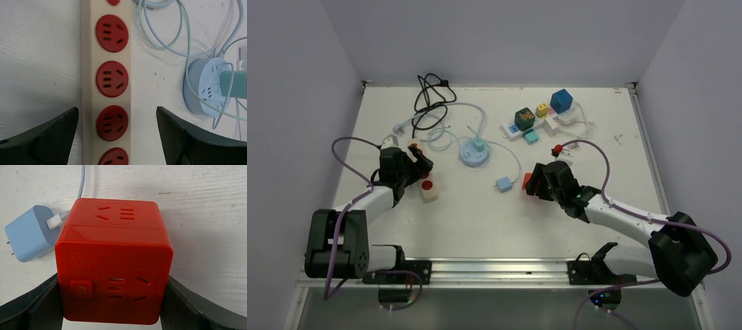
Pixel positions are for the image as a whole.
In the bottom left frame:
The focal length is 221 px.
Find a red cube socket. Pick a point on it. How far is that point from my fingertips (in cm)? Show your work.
Where the fingertips would meet: at (112, 277), depth ≈ 14.9 cm
Red cube socket: at (112, 242), depth ≈ 10.6 cm
Ahead = object depth - fingertip depth = 10.6 - 14.9 = -4.3 cm
Right of the fingertips ≈ 0.1 cm
Down from the fingertips ≈ -2.2 cm
Distance = √(ahead² + right² + down²) = √((-4.3)² + 0.1² + (-2.2)²) = 4.8 cm
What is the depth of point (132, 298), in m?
0.123
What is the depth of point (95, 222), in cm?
12.2
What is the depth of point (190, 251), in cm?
17.6
